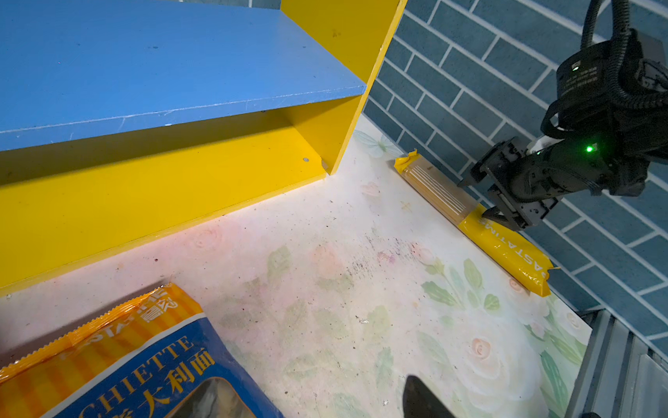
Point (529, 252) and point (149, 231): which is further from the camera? point (529, 252)
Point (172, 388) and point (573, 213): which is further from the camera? point (573, 213)
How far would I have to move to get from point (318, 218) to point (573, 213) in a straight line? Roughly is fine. 42 centimeters
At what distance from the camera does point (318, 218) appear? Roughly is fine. 38 centimeters
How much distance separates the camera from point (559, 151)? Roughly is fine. 30 centimeters
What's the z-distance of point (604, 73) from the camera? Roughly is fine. 28 centimeters
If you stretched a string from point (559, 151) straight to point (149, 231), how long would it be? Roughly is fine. 44 centimeters
